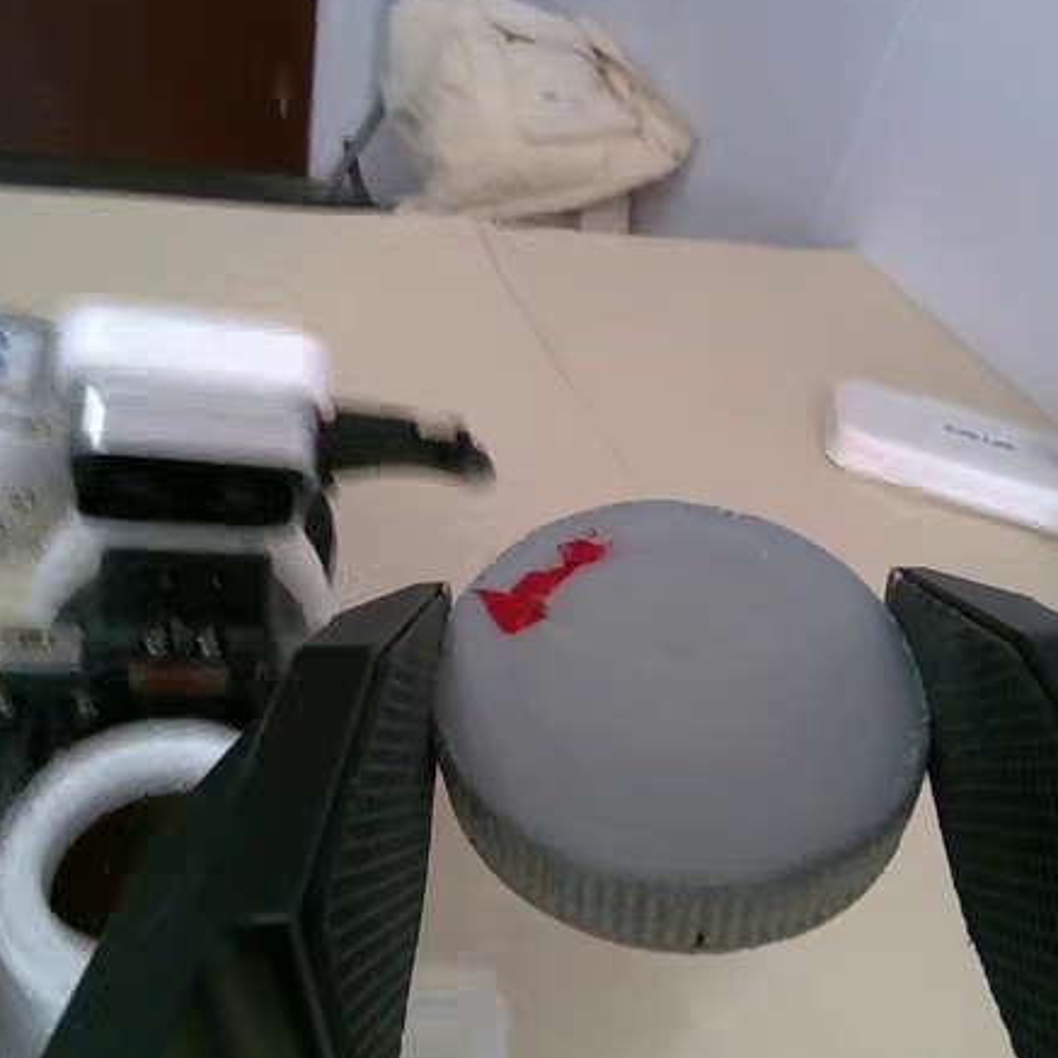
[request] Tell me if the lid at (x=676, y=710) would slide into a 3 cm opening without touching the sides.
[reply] Nope
